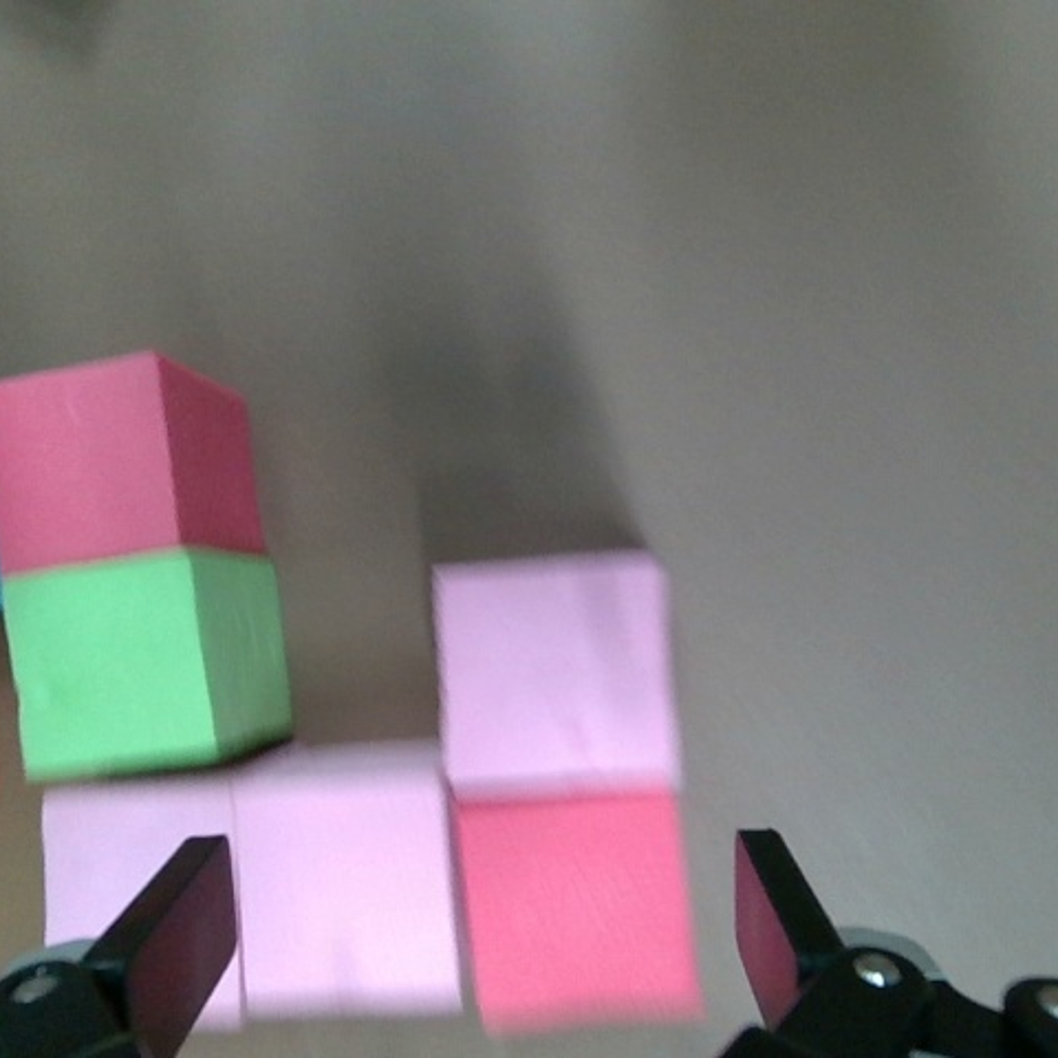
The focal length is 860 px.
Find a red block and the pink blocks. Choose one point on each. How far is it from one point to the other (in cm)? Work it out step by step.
Red block: pixel (576, 907), depth ≈ 22.7 cm
Pink blocks: pixel (554, 671), depth ≈ 23.0 cm
Difference across the image ≈ 6.3 cm
Depth difference = 23.0 - 22.7 = 0.3 cm
Total distance = √(difference across the image² + depth difference²) = √(6.3² + 0.3²) = 6.3 cm
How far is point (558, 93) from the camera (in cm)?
30.7
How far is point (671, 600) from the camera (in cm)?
29.1
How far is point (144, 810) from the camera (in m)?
0.24
